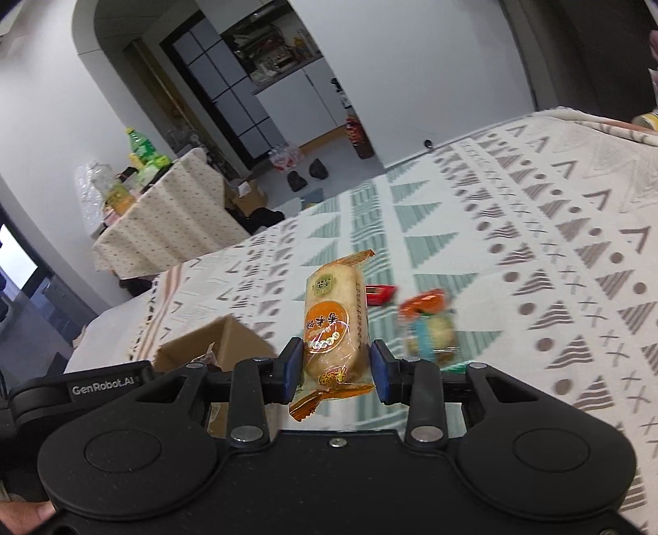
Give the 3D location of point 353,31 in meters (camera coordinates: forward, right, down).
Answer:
(1.049, 0.069, -1.049)

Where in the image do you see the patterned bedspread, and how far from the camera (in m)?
[535,247], 0.290 m

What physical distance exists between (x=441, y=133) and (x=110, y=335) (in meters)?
1.662

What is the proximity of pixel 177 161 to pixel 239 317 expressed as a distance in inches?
27.88

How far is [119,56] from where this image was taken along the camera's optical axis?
1973 mm

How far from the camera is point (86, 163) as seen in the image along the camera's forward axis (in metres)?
1.340

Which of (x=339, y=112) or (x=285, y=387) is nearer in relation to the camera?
(x=285, y=387)

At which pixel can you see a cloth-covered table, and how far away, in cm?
(165,222), 85.2 cm

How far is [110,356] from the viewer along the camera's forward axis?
701 mm

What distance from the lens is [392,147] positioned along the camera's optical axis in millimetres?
1439

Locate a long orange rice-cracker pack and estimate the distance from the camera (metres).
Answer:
[335, 325], 0.137 metres

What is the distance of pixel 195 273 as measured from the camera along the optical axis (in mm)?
739

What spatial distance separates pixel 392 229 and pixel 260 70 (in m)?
2.714

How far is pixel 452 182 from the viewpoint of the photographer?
0.448 metres

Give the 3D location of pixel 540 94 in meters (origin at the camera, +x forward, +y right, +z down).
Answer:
(1.056, 0.978, -0.849)

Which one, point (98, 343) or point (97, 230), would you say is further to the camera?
point (97, 230)

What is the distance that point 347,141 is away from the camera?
2295 millimetres

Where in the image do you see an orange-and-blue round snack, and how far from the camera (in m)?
(430,329), 0.274 m

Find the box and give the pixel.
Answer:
(218, 349)

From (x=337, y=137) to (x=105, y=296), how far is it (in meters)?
2.159

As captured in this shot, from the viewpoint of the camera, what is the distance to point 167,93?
250.3 centimetres

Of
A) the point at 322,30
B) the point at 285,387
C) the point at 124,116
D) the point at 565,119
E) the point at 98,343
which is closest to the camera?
the point at 285,387
